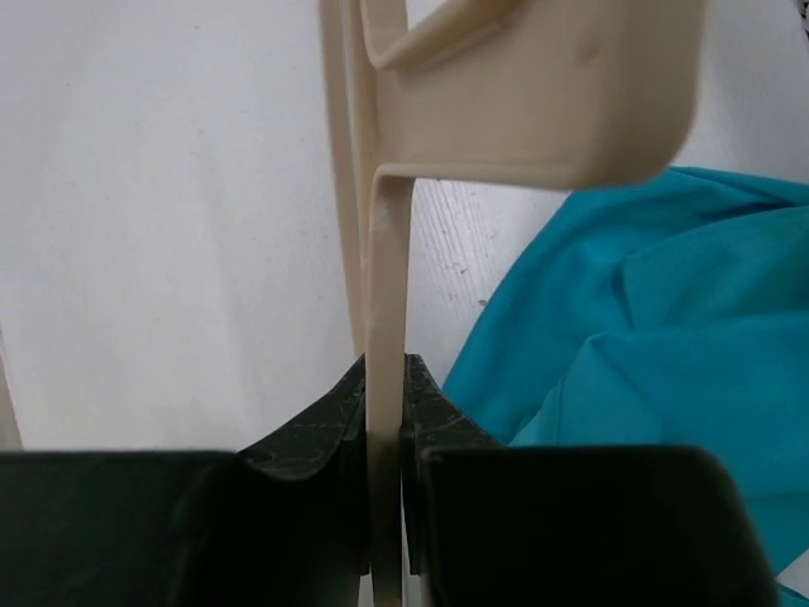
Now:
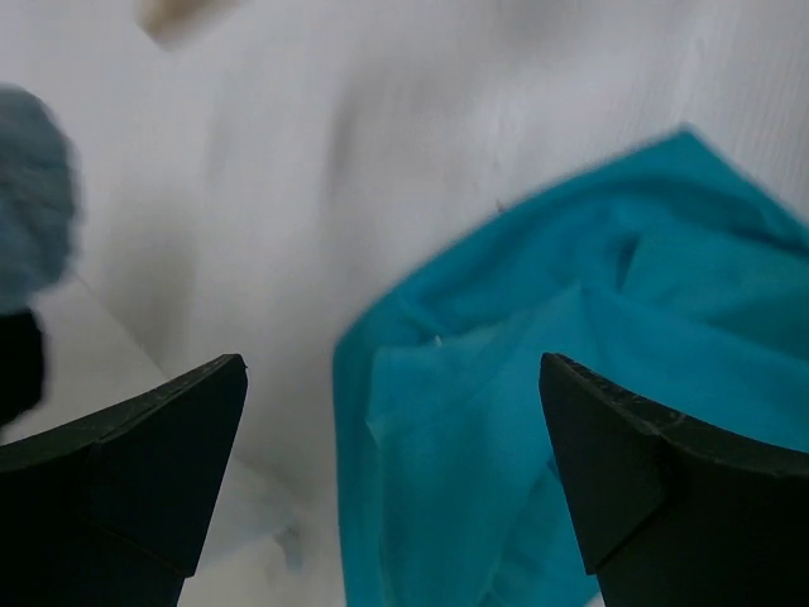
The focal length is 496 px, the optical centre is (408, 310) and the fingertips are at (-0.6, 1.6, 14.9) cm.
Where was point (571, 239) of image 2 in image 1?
[562, 298]
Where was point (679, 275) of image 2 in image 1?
[677, 281]
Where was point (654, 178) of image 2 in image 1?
[602, 210]
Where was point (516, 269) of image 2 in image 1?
[527, 350]
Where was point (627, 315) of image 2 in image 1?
[650, 346]
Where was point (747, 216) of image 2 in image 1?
[706, 200]
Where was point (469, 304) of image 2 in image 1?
[503, 403]
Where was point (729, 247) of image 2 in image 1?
[708, 233]
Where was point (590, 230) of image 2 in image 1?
[574, 281]
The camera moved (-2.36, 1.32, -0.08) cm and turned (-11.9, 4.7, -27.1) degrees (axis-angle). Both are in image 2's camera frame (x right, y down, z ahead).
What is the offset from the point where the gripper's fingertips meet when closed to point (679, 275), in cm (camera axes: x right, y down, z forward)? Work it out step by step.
In image 1: (677, 281)
Lens distortion: small
Without the rotation = (677, 281) rotated by (11.9, -4.7, 27.1) degrees = (637, 297)
Disparity in x = 637 - 679 = -42 px
Pixels from centre = 637 - 408 = 229 px
Depth = (focal length * move right - pixels from centre * move ahead) / disparity = (496 * (-2.36) - 229 * (-0.08)) / (-42) = (-1170.56 - (-18.32)) / (-42) = -1152.24 / (-42) = 27.4 cm
Right of the camera = (x - centre x) * depth / focal length = (679 - 408) * 27.4 / 496 = 15.0 cm
Down from the camera = (y - centre y) * depth / focal length = (275 - 310) * 27.4 / 496 = -1.9 cm
From the fingertips = (right, down, depth) - fingertips = (15.0, -1.9, 27.4) - (-0.6, 1.6, 14.9) = (15.6, -3.5, 12.5) cm
If I closed now, would that point be between the fingertips? no
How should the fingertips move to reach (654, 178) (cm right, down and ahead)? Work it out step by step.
In image 1: (602, 210)
Lens distortion: small
Without the rotation = (602, 210) rotated by (11.9, -4.7, 27.1) degrees = (613, 200)
Disparity in x = 613 - 654 = -41 px
Pixels from centre = 613 - 408 = 205 px
Depth = (focal length * move right - pixels from centre * move ahead) / disparity = (496 * (-2.36) - 205 * (-0.08)) / (-41) = (-1170.56 - (-16.4)) / (-41) = -1154.16 / (-41) = 28.2 cm
Right of the camera = (x - centre x) * depth / focal length = (654 - 408) * 28.2 / 496 = 14.0 cm
Down from the camera = (y - centre y) * depth / focal length = (178 - 310) * 28.2 / 496 = -7.5 cm
From the fingertips = (right, down, depth) - fingertips = (14.0, -7.5, 28.2) - (-0.6, 1.6, 14.9) = (14.6, -9.1, 13.3) cm
If I closed now, would that point be between the fingertips? no
